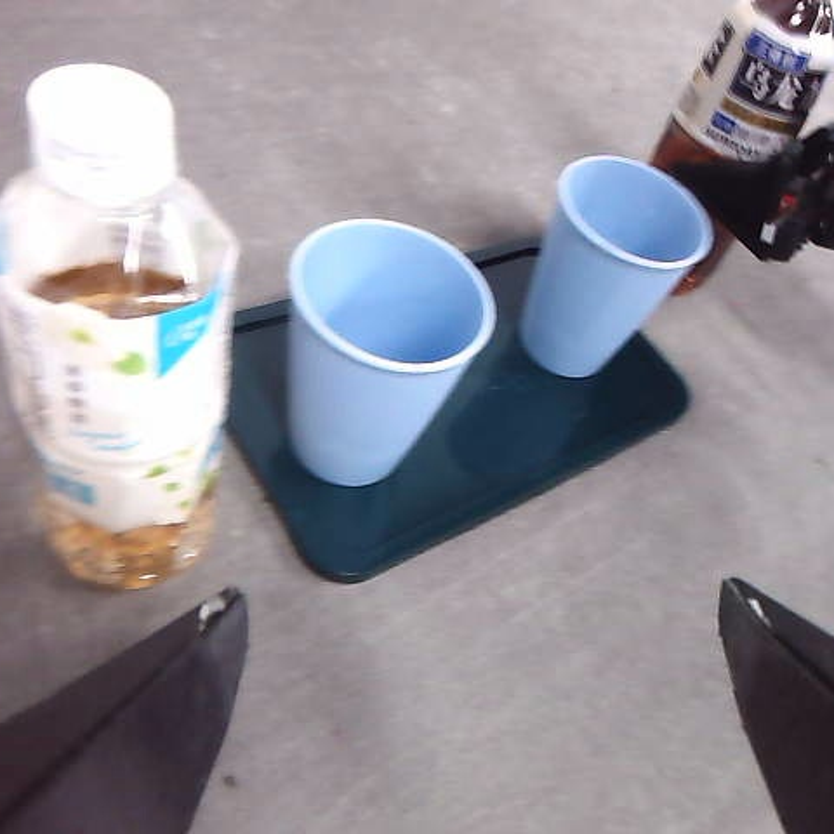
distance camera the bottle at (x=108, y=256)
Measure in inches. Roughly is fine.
8
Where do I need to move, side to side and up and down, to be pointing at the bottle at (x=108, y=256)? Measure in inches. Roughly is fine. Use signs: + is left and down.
[4, -2]
